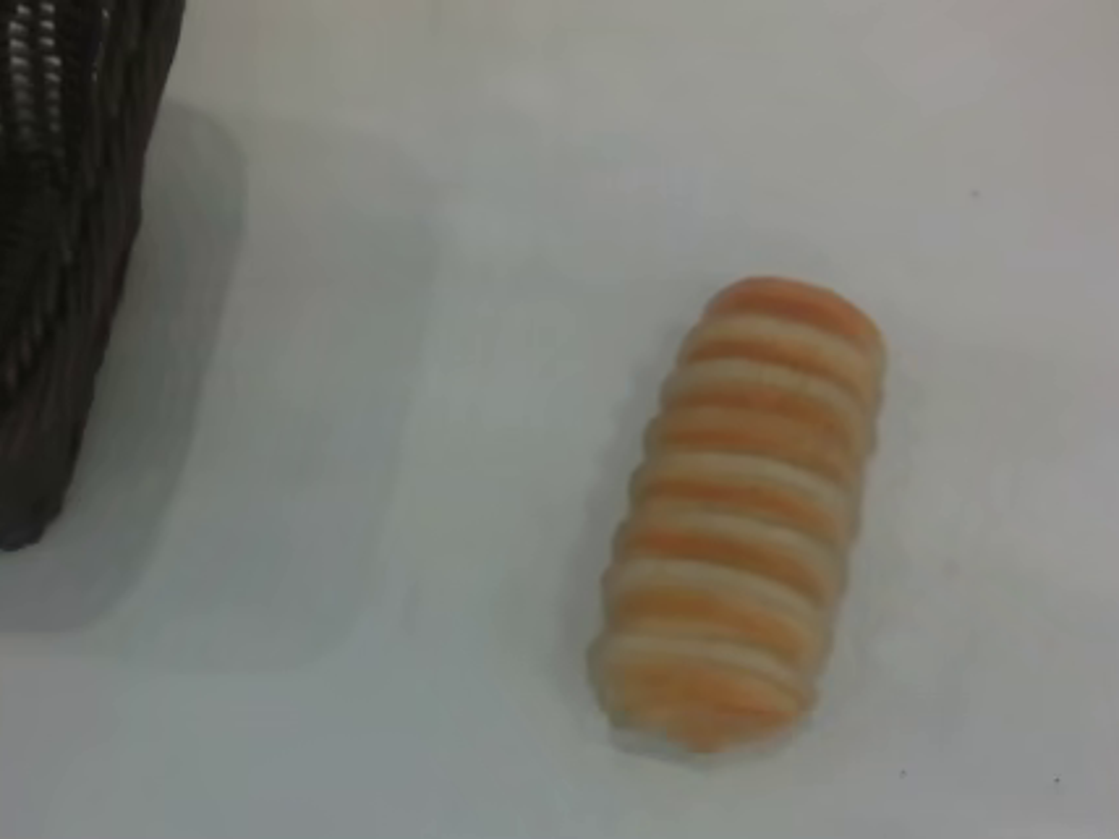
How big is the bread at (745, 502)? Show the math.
Physical span ≈ 14.4 cm
Edge pixels: (679, 752), (805, 282)
Span in pixels = √((805 − 679)² + (752 − 282)²) = 487 px
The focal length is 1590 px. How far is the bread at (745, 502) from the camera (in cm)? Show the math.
Distance = focal length × physical span ÷ span in pixels = 1590 × 14.4 ÷ 487 = 47.0 cm
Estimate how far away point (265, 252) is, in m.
0.530
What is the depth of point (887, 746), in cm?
45.0
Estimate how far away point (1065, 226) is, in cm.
51.8
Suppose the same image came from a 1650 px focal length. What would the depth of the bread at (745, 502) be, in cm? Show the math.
Distance = focal length × physical span ÷ span in pixels = 1650 × 14.4 ÷ 487 = 48.8 cm
